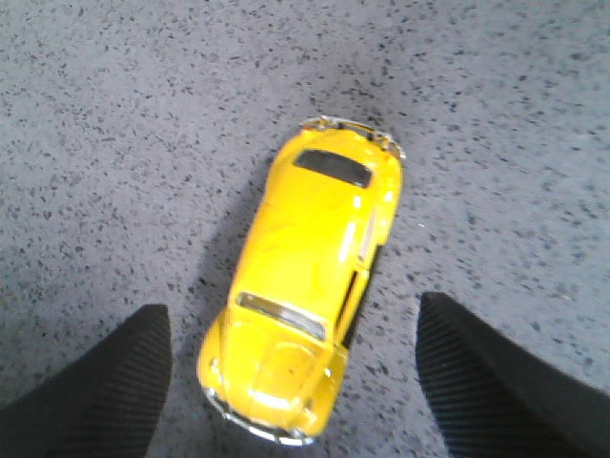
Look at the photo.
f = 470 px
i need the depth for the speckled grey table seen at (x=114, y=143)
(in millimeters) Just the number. 209
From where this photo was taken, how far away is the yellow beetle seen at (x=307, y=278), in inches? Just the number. 5.9
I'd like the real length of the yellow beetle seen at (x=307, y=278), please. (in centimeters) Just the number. 12.0
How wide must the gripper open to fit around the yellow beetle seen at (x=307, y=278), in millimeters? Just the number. 43
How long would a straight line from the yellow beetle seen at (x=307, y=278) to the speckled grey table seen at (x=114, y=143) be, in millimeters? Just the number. 116
